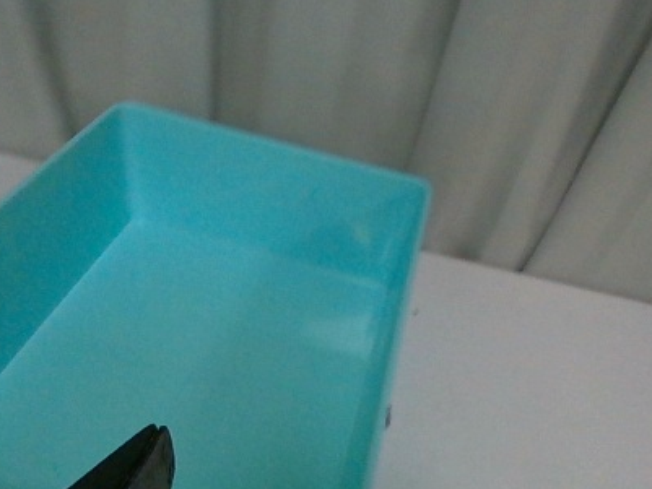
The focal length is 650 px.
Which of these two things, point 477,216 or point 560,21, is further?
point 477,216

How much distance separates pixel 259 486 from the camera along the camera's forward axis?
36.6 cm

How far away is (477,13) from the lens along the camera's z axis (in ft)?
1.43

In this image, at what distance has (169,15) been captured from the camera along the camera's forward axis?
471 mm

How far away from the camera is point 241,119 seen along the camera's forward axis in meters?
0.53

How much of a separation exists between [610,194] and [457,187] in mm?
119

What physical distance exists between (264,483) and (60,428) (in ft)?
0.40

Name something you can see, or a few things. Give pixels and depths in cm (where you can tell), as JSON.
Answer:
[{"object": "white table", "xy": [626, 384]}, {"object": "turquoise bin", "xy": [407, 205], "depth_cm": 47.4}]

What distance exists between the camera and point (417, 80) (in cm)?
48.4

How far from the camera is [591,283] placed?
0.57 meters

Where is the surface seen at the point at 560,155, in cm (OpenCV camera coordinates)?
(18.1, -6.9, 49.6)

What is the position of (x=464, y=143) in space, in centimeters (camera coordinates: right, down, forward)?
(10.7, -7.7, 50.2)

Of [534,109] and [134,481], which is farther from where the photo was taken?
[534,109]

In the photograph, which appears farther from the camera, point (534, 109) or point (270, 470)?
point (534, 109)

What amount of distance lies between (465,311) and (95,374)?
28.4 centimetres

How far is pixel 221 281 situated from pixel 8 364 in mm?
157

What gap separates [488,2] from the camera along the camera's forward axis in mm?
428

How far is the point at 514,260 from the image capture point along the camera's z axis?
1.866 feet
